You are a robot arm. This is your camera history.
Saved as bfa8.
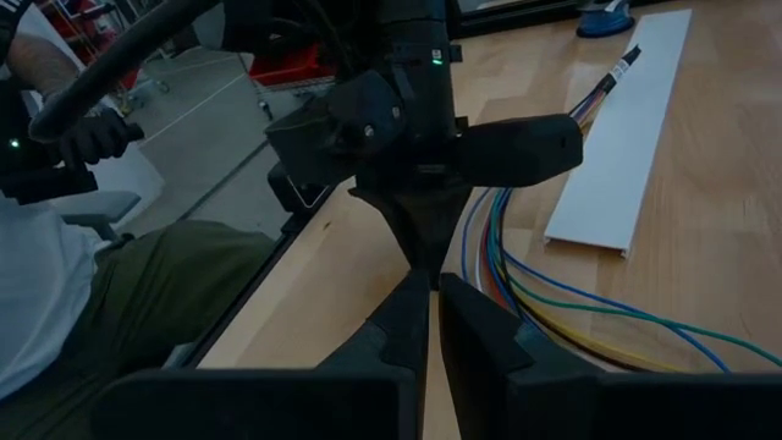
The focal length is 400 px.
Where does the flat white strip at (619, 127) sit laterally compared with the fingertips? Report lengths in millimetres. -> Maybe 178 mm to the right.
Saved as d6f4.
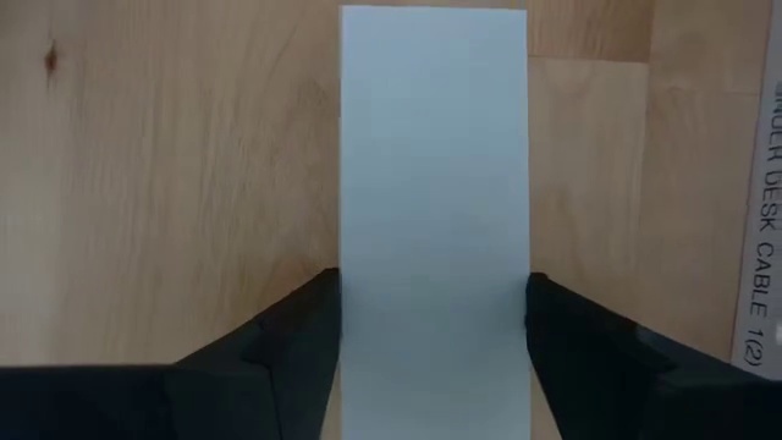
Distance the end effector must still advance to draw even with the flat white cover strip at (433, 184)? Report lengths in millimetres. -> About 7 mm, forward only.
